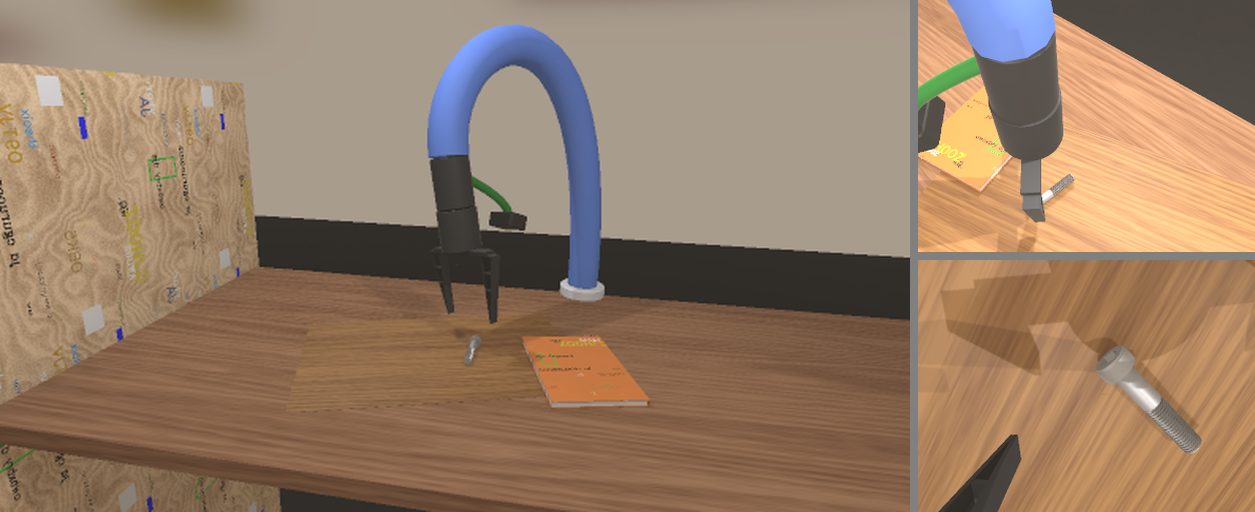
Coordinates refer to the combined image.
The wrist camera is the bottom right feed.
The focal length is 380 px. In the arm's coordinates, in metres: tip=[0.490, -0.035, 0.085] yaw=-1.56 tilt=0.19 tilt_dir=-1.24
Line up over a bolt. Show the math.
Bolt: at (1147, 396)
Going straight down, the gripper lands at: (1131, 396)
Gap right in the image ≈ 0.007 m
Gap up in the image ≈ 0.000 m
Image right, in the arm's axes = (cos(yaw), sin(yaw)) = (cos(-1.56), sin(-1.56)) = (0.011, -1.000)
Image up, in the arm's axes = (-sin(yaw), cos(yaw)) = (1.000, 0.011)
Move = gap right × image right + gap up × image up = 0.007 × (0.011, -1.000) + 0.000 × (1.000, 0.011) = (0.000, -0.007) m
Goal = tip + move = (0.490, -0.035) + (0.000, -0.007) = (0.490, -0.042) m
Length of the move = √(0.000² + (-0.007)²) = 0.007 m
Lined up already (within 0.02 m)? 0.007 < 0.02, so yes
